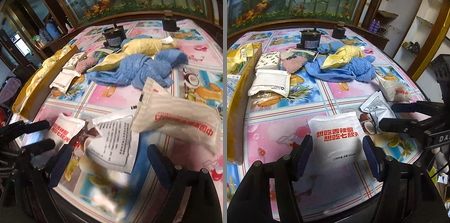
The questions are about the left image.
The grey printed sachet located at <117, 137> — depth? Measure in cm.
12.6 centimeters
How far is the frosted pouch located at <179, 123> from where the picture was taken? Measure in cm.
9.7 centimeters
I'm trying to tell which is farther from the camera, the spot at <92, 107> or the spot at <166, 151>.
The spot at <92, 107>
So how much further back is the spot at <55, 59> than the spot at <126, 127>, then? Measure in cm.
19.4 centimeters
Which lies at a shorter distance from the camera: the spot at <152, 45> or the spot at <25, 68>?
The spot at <152, 45>
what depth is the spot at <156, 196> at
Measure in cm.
8.0 centimeters
